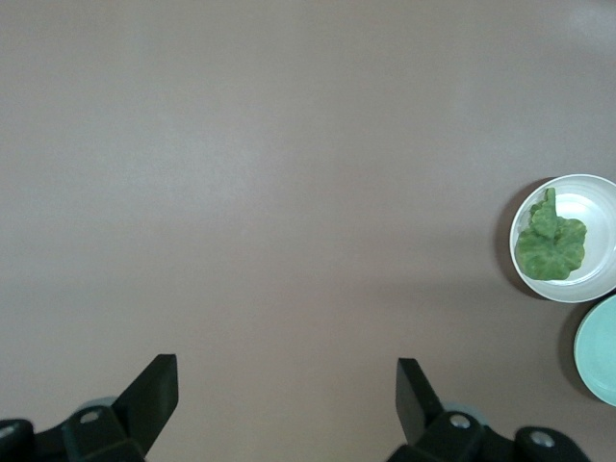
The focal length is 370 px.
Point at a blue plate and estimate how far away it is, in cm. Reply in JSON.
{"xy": [595, 337], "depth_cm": 59.9}
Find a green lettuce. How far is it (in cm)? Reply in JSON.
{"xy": [551, 245], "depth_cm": 57.6}
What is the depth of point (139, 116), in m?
0.59
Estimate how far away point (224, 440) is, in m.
0.64
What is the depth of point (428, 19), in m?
0.56
